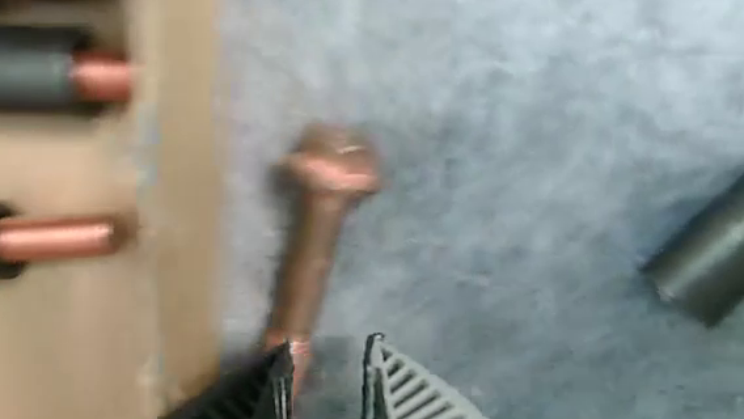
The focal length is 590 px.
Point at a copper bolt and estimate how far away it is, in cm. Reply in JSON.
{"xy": [332, 161], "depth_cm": 12.1}
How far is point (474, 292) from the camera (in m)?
0.139
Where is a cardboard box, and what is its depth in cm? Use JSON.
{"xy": [38, 375], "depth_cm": 15.9}
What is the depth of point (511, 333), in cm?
14.1
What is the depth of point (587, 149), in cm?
12.5
